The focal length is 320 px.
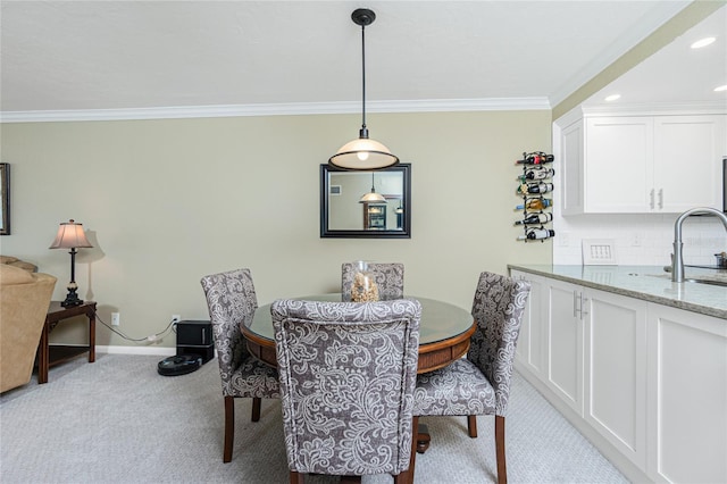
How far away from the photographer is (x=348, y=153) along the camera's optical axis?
1.71 m

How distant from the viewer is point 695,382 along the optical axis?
1.18 meters

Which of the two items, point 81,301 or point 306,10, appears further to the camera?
point 81,301

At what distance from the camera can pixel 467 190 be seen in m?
2.95

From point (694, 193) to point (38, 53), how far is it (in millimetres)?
4786

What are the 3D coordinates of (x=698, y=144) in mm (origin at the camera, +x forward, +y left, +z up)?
(2389, -2498, 725)

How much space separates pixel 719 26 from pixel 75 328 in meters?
5.25

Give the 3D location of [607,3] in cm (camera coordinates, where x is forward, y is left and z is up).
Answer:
(170, -129, 126)

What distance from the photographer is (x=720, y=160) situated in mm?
2359

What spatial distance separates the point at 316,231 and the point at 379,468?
2211 mm

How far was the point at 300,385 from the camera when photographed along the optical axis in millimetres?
1023

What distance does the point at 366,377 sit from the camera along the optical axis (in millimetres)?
997

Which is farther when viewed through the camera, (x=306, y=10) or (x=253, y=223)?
(x=253, y=223)

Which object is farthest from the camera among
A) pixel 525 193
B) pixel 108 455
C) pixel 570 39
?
pixel 525 193

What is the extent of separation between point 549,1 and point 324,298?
208 centimetres

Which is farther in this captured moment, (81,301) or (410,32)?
(81,301)

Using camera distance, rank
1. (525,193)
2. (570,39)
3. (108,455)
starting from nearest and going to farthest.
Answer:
(108,455) → (570,39) → (525,193)

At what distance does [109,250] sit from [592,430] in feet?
13.6

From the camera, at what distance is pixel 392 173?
2.94 metres

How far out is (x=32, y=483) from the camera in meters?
1.50

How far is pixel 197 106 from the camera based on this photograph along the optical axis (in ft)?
9.96

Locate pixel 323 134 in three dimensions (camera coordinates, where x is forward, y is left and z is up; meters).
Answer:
(3.02, 0.38, 1.01)

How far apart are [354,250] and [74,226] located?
8.23 feet
